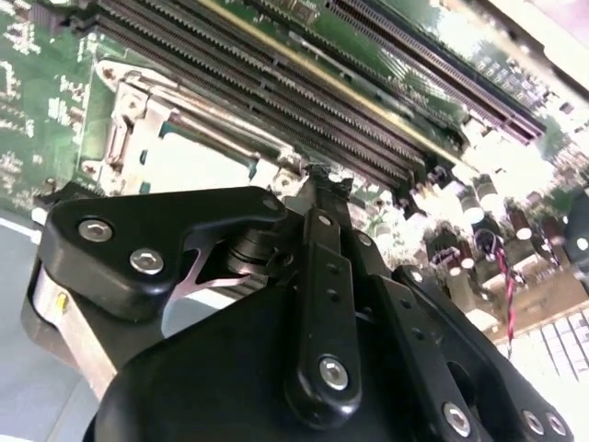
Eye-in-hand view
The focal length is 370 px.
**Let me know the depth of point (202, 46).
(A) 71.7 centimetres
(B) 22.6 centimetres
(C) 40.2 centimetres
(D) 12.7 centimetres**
D

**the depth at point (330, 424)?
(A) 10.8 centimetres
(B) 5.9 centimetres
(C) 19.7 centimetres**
B

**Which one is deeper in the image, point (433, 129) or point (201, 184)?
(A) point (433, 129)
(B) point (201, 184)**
B

